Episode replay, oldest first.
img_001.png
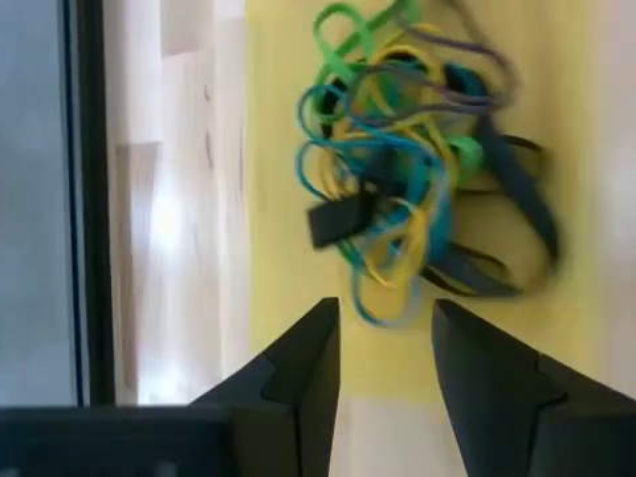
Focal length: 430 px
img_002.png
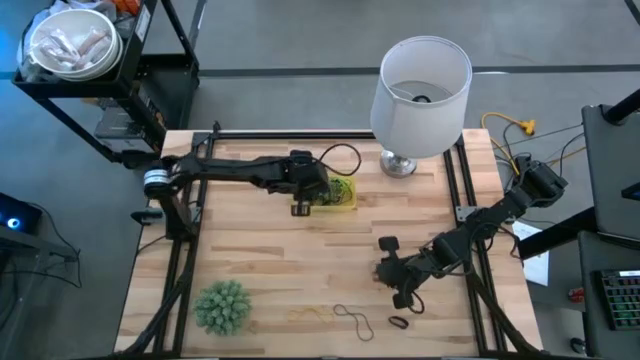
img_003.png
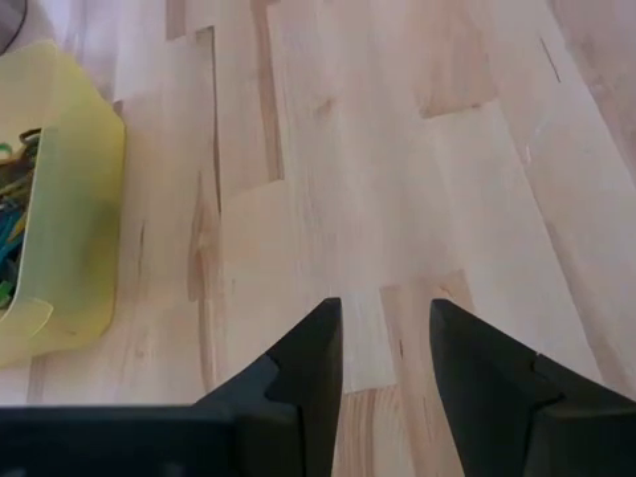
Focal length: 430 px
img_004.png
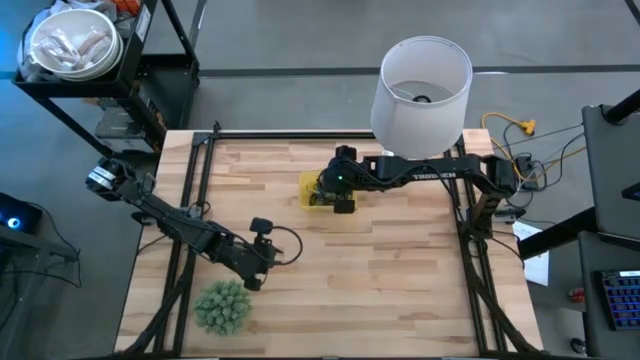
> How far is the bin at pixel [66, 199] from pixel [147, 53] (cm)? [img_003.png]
around 16.0 centimeters
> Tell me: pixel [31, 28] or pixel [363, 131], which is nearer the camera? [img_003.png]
pixel [363, 131]
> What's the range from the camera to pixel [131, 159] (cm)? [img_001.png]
around 30.3 centimeters
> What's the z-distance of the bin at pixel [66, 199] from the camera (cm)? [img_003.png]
around 24.9 centimeters
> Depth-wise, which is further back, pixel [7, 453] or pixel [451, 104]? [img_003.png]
pixel [451, 104]
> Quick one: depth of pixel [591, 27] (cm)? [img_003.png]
around 23.4 centimeters
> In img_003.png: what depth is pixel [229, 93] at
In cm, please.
around 30.5 centimeters
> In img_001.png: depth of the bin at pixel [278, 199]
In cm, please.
around 25.1 centimeters
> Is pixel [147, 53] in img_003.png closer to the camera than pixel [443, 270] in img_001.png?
no
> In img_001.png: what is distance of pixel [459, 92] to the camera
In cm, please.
around 18.4 centimeters
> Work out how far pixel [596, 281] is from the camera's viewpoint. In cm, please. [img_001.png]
around 18.0 centimeters
